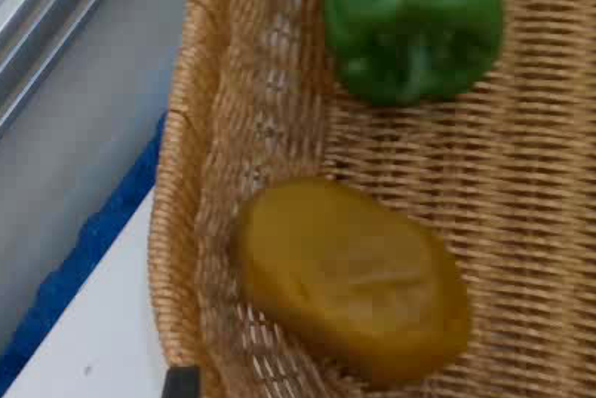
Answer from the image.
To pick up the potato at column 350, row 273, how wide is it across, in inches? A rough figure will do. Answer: approx. 2 in
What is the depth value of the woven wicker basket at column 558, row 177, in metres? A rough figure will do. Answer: approx. 0.34 m
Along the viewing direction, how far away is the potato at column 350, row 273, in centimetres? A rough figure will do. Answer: approx. 30 cm
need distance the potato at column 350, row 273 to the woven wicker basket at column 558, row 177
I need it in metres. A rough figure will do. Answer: approx. 0.10 m
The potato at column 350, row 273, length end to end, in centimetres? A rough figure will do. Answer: approx. 9 cm
